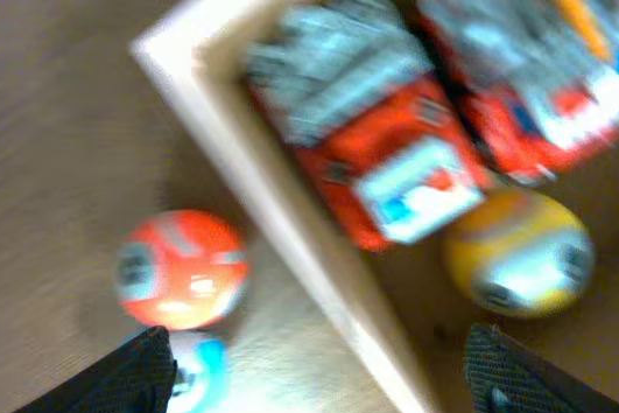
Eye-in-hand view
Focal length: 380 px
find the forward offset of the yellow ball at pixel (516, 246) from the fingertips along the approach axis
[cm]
About 6.3 centimetres
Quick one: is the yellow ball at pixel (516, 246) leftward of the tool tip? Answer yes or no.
No
